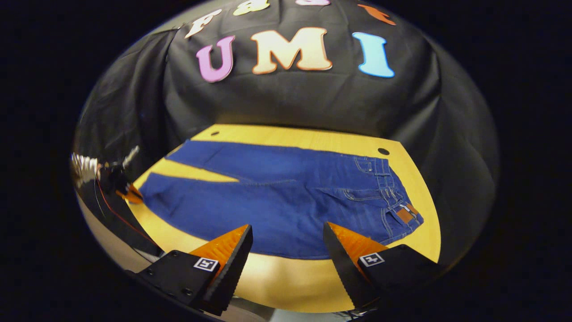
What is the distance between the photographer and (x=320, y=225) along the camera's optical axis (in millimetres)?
274

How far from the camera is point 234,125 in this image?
0.840 meters

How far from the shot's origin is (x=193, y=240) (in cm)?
23.1

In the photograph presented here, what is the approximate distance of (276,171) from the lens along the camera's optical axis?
1.427 feet

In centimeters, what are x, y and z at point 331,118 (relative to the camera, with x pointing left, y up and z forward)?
(-22.9, 26.2, 65.7)

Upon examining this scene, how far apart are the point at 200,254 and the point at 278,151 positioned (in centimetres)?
47.8

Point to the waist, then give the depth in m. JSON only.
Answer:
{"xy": [397, 196], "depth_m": 0.298}

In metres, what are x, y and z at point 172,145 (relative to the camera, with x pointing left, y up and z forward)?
(0.895, 0.175, 0.858)

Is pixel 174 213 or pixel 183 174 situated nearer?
pixel 174 213

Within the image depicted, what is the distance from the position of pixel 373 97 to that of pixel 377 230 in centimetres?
63.8

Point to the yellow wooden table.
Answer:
(286, 277)

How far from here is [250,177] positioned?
41.4 cm

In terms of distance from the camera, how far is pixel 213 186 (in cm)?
37.8

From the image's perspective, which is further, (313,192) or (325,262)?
(313,192)

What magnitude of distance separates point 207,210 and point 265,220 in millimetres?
155

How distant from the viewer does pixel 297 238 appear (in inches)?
9.93

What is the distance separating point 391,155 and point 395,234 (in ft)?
1.360

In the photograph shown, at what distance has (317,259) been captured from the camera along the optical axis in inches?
8.36

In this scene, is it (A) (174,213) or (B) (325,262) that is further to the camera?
(A) (174,213)
